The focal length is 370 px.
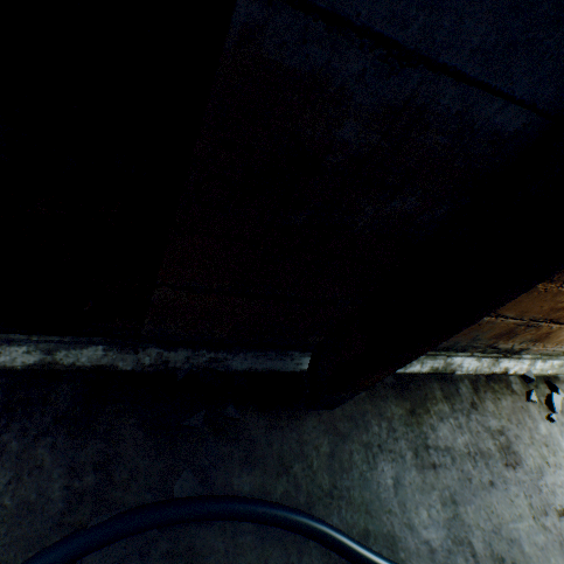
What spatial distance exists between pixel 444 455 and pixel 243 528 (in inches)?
52.4

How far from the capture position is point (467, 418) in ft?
8.29

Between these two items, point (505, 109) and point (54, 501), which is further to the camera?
point (54, 501)

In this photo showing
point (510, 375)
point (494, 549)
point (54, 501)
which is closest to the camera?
point (54, 501)

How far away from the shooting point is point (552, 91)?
1.03 metres

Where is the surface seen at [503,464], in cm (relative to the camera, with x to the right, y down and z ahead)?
(141, 117, 243)

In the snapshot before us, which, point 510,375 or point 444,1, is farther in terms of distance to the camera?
point 510,375

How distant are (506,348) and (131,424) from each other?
252 centimetres

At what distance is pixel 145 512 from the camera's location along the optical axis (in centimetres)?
138

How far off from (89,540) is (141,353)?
2.44 feet

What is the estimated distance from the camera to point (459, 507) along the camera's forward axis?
210 centimetres

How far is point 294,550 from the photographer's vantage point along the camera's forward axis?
63.4 inches

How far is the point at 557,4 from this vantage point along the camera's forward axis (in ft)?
2.78

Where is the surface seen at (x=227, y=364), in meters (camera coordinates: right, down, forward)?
(-0.29, 0.44, 1.93)

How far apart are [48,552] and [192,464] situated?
594 mm

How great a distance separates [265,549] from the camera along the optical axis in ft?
5.13

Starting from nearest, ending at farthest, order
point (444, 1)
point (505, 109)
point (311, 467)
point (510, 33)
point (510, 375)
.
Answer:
point (444, 1), point (510, 33), point (505, 109), point (311, 467), point (510, 375)

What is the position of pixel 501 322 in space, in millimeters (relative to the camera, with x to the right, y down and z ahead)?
(1301, 252, 2302)

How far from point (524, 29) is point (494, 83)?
0.12 metres

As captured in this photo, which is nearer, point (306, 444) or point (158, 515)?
point (158, 515)

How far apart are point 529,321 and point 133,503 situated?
239 centimetres

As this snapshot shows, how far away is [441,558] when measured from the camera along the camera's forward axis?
1880 mm

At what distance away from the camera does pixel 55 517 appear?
1321 millimetres
